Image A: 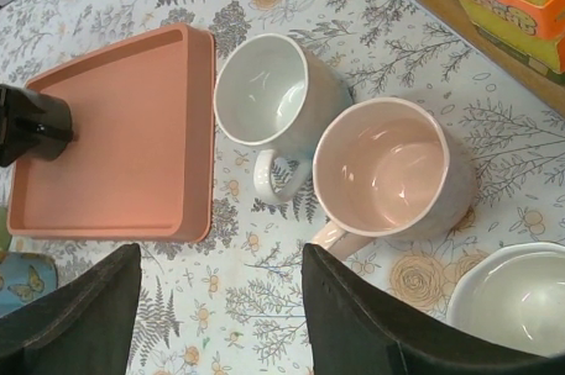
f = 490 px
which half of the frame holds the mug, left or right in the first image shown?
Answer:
right
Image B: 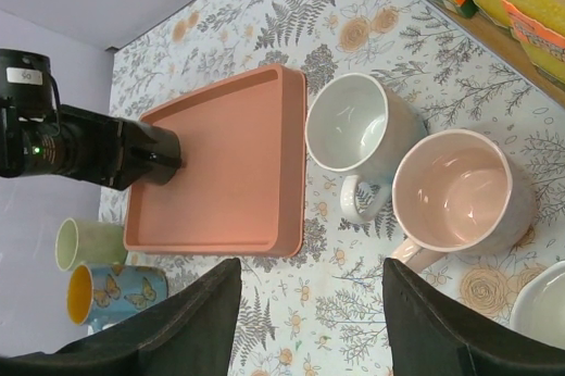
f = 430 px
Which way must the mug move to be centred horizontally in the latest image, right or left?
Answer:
left
